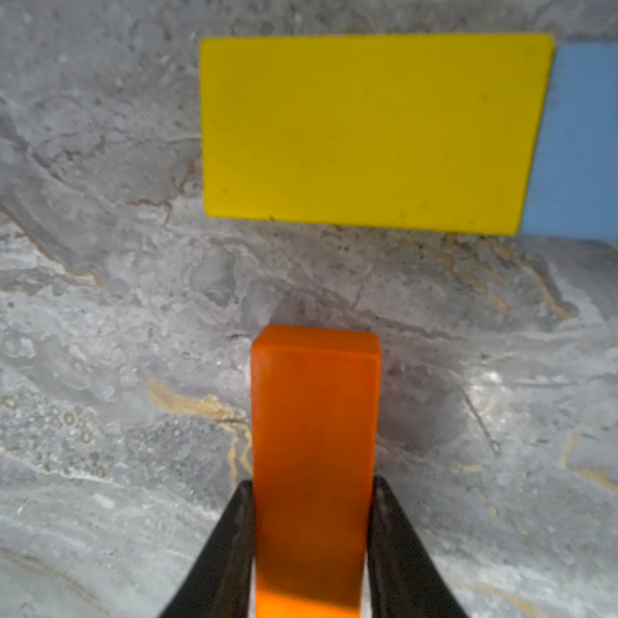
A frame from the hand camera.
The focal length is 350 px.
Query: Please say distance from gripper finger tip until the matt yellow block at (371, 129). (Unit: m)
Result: 0.087
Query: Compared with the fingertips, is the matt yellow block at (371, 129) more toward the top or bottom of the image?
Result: top
